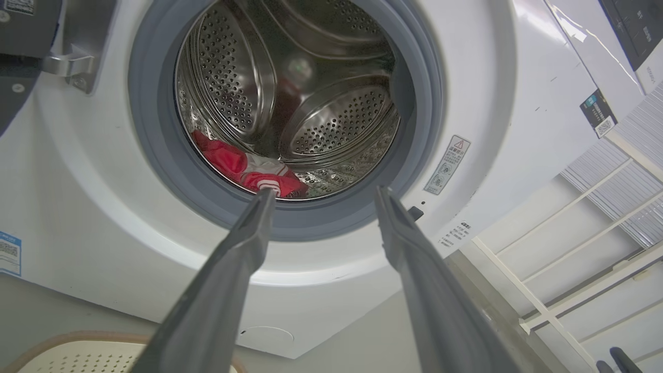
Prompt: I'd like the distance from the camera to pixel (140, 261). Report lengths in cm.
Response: 35.9

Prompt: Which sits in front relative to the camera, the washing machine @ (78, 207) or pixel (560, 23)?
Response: pixel (560, 23)

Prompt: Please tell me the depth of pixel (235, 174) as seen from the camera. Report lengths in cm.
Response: 43.4

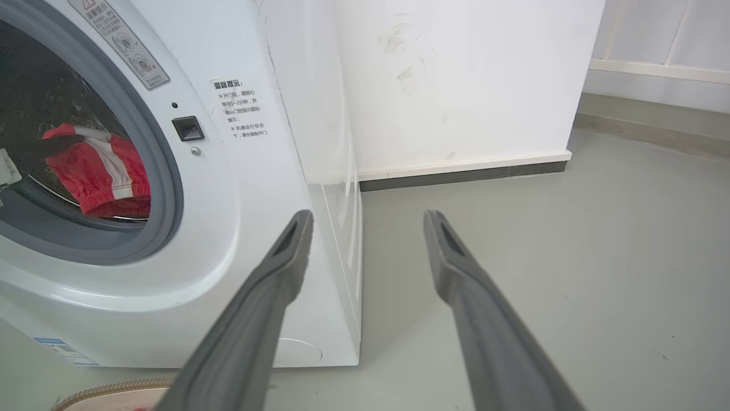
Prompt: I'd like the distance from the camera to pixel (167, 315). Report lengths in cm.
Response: 40.8

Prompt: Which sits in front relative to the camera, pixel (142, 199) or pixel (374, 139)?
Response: pixel (142, 199)

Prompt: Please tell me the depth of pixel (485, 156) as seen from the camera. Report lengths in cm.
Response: 89.5

